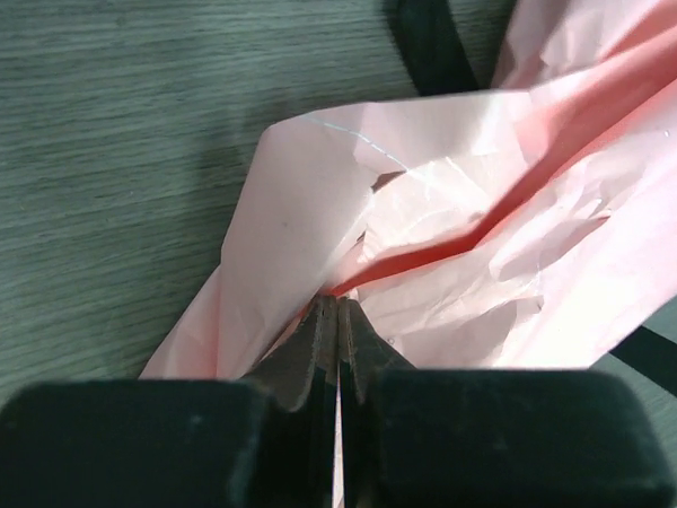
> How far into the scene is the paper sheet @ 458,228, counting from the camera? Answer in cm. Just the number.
13.4
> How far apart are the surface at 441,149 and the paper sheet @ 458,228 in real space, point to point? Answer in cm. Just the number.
2.5
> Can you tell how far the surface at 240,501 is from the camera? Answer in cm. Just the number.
3.0
